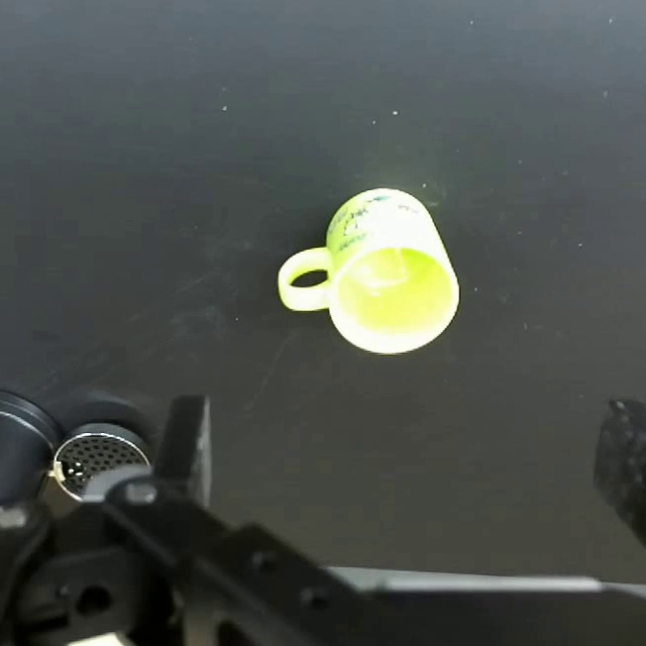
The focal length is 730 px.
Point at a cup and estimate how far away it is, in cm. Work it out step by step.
Position in the image: (384, 292)
Edges: (335, 325), (434, 226)
Span in pixels = sqrt((434 - 335)^2 + (325 - 226)^2) = 140 px
Physical span ≈ 9.9 cm
Distance = focal length * physical span / span in pixels = 730 * 9.9 / 140 = 51.6 cm
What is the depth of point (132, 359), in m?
0.642
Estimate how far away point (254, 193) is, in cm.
55.4
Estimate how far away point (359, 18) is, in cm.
48.4
